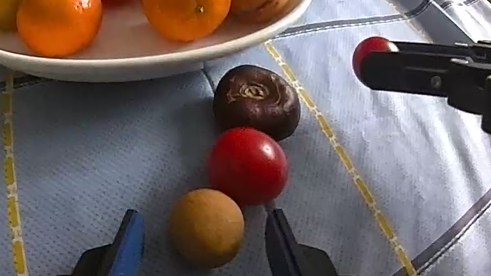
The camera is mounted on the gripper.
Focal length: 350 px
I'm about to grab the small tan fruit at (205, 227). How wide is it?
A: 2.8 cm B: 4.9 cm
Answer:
A
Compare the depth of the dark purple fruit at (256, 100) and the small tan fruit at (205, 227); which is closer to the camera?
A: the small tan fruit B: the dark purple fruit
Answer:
A
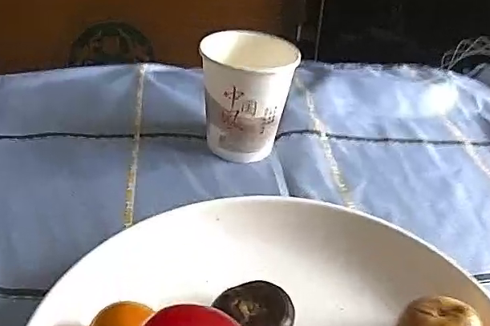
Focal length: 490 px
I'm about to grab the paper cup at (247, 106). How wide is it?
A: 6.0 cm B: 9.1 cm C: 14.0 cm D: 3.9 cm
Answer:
A
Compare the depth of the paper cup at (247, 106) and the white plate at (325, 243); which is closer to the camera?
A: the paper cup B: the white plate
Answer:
B
